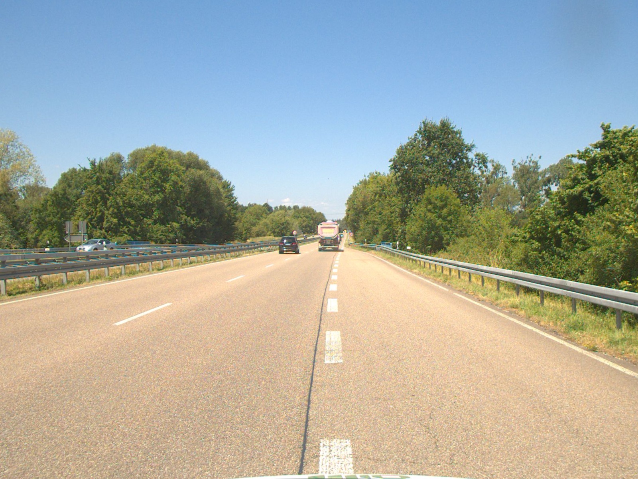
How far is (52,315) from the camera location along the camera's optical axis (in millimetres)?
12706

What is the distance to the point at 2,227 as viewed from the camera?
56.0 m

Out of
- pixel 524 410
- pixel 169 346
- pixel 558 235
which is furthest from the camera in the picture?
pixel 558 235

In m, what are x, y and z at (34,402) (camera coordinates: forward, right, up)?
(5.98, -2.62, -1.44)

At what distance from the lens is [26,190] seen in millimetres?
57961

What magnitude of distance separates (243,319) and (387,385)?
583cm

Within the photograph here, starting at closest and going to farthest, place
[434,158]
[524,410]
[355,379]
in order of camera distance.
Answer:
1. [524,410]
2. [355,379]
3. [434,158]

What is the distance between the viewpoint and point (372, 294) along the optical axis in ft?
59.3

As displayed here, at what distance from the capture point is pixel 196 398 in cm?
633

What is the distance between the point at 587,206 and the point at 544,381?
1331 cm

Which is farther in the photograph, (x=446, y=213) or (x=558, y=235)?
(x=446, y=213)

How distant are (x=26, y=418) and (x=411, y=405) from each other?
3.39 metres

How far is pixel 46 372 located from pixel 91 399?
1.52 metres

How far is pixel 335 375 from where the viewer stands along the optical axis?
7322 millimetres

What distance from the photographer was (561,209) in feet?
65.1

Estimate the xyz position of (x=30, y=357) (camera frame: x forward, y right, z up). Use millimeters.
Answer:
(8112, -3609, -1408)

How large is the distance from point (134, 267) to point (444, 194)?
2732cm

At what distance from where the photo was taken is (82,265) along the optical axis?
22.4m

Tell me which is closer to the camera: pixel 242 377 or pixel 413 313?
pixel 242 377

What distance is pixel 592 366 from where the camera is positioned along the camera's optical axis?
7.97m

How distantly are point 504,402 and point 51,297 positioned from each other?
44.4 feet

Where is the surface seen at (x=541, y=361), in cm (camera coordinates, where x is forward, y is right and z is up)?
(828, 287, -150)

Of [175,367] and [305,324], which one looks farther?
[305,324]
